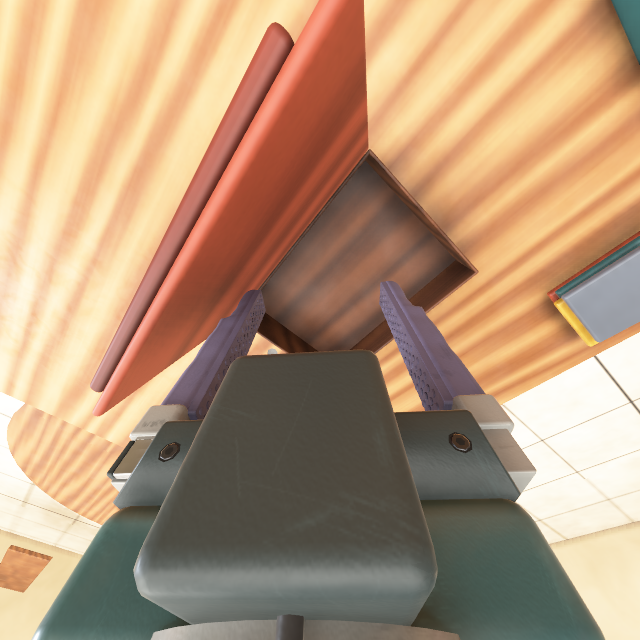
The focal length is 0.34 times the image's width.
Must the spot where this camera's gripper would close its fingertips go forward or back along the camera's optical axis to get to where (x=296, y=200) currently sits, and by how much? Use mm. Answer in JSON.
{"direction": "back", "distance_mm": 25}

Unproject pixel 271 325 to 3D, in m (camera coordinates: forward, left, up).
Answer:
(0.326, 0.065, -0.007)

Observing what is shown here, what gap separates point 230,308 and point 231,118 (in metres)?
0.166

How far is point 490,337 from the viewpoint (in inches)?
13.35

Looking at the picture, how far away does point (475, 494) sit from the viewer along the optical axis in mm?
45

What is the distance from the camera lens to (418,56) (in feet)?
0.684

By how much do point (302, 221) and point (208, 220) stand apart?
0.406 feet

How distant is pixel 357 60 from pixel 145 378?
7.84 inches

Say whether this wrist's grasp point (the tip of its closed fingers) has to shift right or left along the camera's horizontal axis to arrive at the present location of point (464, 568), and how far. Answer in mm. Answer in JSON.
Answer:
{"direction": "right", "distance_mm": 21}

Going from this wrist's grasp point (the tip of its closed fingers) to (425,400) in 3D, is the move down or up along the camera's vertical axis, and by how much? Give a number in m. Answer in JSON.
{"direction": "down", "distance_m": 0.047}

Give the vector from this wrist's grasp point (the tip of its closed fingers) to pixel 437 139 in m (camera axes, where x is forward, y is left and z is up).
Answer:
(0.068, -0.114, 0.159)

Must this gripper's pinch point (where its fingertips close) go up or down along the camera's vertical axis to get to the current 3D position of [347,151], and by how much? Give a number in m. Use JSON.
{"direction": "up", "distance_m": 0.091}

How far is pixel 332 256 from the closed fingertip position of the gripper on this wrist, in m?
0.141

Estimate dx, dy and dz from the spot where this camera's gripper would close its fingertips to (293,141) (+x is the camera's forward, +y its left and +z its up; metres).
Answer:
(-0.079, 0.010, 0.049)

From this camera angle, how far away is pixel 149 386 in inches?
16.86

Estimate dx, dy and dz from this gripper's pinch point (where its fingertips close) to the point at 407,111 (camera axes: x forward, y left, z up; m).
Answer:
(0.059, -0.081, 0.179)

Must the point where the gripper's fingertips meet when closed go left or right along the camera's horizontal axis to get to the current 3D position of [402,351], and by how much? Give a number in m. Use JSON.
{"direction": "right", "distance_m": 0.039}

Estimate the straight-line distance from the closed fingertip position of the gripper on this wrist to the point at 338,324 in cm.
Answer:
17.5

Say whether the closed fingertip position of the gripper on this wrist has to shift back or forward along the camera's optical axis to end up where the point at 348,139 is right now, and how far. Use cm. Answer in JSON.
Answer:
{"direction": "back", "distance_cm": 3.0}

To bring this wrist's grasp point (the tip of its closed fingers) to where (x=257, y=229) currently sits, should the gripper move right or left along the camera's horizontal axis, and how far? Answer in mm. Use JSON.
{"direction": "left", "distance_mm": 33}
